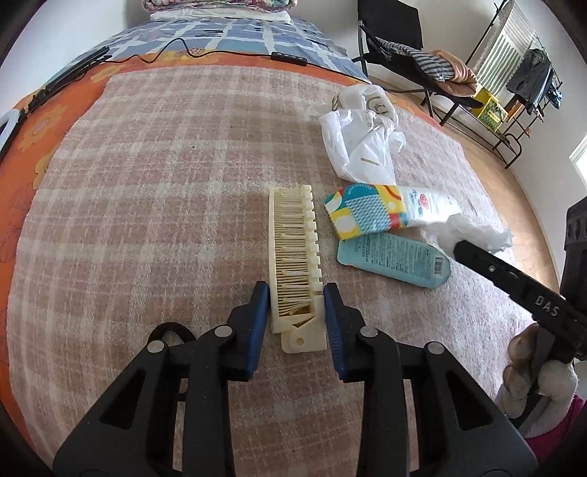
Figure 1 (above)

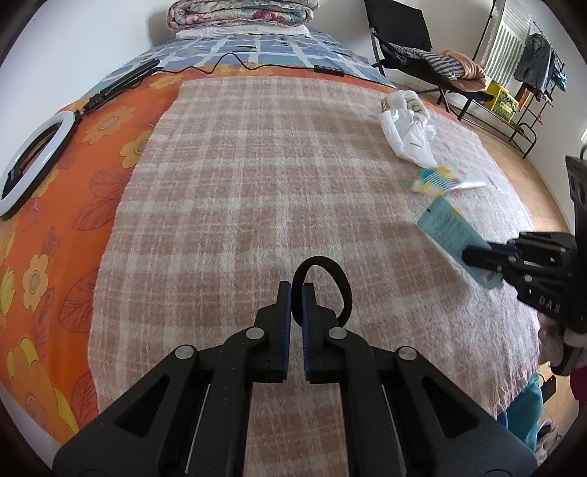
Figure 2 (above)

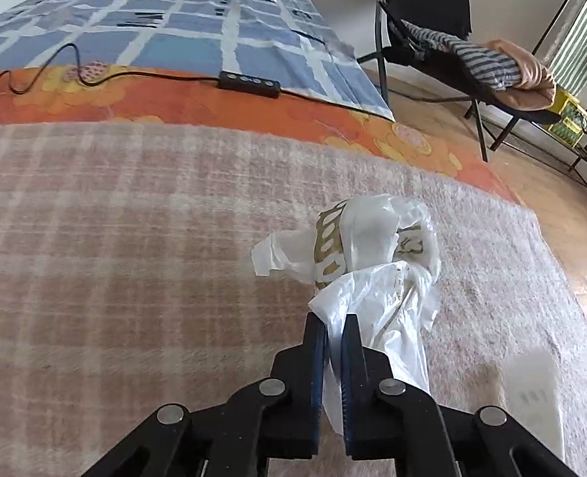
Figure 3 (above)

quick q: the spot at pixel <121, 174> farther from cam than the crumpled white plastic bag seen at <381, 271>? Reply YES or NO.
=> YES
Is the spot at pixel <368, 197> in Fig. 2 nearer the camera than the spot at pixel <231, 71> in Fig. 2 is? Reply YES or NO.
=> YES
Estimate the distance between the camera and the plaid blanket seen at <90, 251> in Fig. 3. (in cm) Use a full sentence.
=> The depth of the plaid blanket seen at <90, 251> in Fig. 3 is 15.0 cm.
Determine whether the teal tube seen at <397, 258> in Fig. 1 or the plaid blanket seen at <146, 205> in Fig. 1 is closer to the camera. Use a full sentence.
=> From the camera's viewpoint, the closer of the teal tube seen at <397, 258> in Fig. 1 and the plaid blanket seen at <146, 205> in Fig. 1 is the plaid blanket.
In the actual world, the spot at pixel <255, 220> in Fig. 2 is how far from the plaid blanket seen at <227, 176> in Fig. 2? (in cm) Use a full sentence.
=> The distance of the spot at pixel <255, 220> in Fig. 2 from the plaid blanket seen at <227, 176> in Fig. 2 is about 5.2 cm.
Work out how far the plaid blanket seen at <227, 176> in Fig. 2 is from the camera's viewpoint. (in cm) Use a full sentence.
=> The estimated depth of the plaid blanket seen at <227, 176> in Fig. 2 from the camera is 18.5 cm.
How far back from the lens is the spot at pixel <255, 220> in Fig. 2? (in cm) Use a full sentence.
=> Judging by eye, the spot at pixel <255, 220> in Fig. 2 is 16.6 cm from the camera.
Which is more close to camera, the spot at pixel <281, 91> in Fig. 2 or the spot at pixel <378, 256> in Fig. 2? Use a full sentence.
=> Between the spot at pixel <281, 91> in Fig. 2 and the spot at pixel <378, 256> in Fig. 2, the one more in the foreground is the spot at pixel <378, 256> in Fig. 2.
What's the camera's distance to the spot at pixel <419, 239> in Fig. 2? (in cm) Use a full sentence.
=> Measured from the camera, the spot at pixel <419, 239> in Fig. 2 is 17.9 cm away.
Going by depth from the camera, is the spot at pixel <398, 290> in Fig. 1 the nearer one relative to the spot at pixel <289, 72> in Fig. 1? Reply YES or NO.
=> YES
